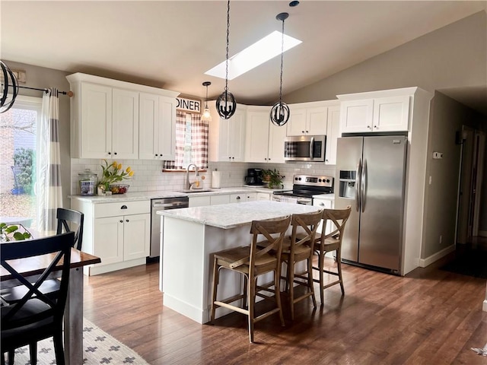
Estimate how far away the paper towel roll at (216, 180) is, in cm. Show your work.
Opposite edges: (216, 170), (216, 188)
Actual span ≈ 30.9 cm
Apparent span = 188 - 170 = 18 px
Focal length ≈ 370 px
Distance = focal length * actual span / apparent span = 370 * 30.9 / 18 = 635.2 cm
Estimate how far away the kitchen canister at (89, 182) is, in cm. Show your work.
Opposite edges: (87, 168), (87, 195)
Actual span ≈ 34.5 cm
Apparent span = 195 - 168 = 27 px
Distance = focal length * actual span / apparent span = 370 * 34.5 / 27 = 472.8 cm
